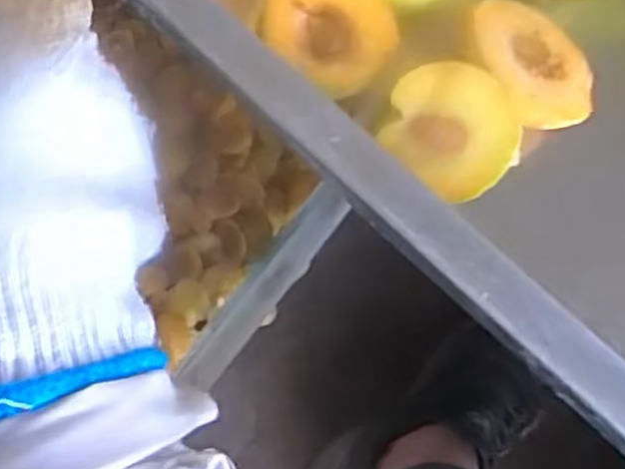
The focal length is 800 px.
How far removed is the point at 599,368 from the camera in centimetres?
32.3

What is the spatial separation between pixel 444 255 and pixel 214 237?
0.994 feet

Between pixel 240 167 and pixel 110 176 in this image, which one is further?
pixel 240 167

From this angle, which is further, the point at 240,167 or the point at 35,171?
the point at 240,167

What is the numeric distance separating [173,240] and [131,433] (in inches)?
15.52

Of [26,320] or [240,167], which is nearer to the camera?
[26,320]

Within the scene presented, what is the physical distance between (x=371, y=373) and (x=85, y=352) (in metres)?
0.59

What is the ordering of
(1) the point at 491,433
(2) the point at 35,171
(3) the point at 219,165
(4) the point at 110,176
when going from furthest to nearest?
(1) the point at 491,433, (3) the point at 219,165, (4) the point at 110,176, (2) the point at 35,171

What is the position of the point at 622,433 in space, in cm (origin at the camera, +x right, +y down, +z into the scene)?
(10.6, 6.9, 32.4)

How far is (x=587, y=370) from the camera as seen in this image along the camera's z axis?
0.32 metres

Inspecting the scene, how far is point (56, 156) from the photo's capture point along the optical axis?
8.07 inches

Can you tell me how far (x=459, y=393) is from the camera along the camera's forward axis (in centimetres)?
77.2

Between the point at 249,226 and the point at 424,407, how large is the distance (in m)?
0.26

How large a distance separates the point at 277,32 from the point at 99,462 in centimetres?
21.7

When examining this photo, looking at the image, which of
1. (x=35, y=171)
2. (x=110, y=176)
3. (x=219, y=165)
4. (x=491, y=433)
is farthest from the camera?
(x=491, y=433)

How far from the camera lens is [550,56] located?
0.37 meters

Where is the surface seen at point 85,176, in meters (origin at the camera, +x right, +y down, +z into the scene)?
(-0.062, -0.016, 0.212)

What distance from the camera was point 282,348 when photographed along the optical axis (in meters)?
0.77

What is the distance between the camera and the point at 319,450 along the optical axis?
736 millimetres

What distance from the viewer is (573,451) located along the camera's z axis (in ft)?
2.58

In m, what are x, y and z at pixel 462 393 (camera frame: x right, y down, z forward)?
(0.126, 0.138, 0.772)

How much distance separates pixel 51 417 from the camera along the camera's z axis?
19.9 cm

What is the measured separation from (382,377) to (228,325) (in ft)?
1.12
